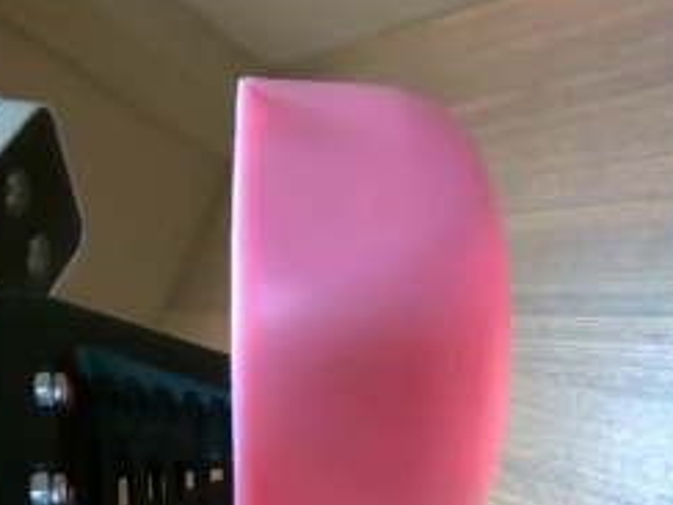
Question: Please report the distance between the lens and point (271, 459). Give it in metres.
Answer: 0.087

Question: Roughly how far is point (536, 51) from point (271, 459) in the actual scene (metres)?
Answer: 0.585

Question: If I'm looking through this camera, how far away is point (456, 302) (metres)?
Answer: 0.092

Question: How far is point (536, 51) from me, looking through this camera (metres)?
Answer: 0.633

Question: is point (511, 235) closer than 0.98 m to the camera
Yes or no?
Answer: yes

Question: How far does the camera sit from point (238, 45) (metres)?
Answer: 0.952

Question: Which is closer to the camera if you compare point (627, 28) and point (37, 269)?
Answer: point (37, 269)

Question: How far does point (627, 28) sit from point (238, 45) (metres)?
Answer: 0.476

